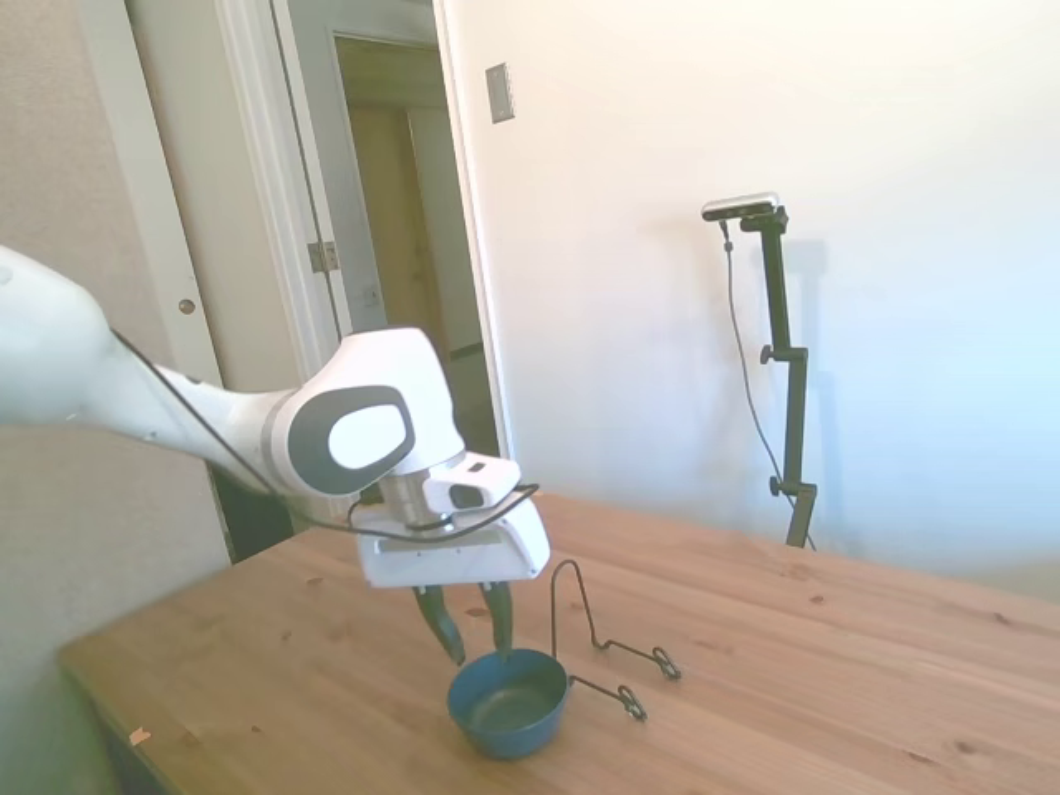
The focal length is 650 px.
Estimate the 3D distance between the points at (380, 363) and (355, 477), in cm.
10.3
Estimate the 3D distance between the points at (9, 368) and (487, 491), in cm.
34.3
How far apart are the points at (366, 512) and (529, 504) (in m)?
0.176
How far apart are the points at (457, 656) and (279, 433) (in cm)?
31.1
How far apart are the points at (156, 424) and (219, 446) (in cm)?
5.7
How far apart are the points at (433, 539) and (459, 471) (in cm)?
8.0
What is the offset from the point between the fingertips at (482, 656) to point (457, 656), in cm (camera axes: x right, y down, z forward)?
-2.6, 0.1, 0.3
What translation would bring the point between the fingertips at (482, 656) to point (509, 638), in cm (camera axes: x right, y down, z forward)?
2.8, -2.5, -1.7
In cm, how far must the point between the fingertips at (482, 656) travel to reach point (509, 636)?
4.2
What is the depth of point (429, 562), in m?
0.633
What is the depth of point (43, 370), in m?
0.380
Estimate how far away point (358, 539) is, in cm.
65.9
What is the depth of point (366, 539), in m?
0.654
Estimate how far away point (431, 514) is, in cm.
59.0
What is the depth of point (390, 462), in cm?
54.1
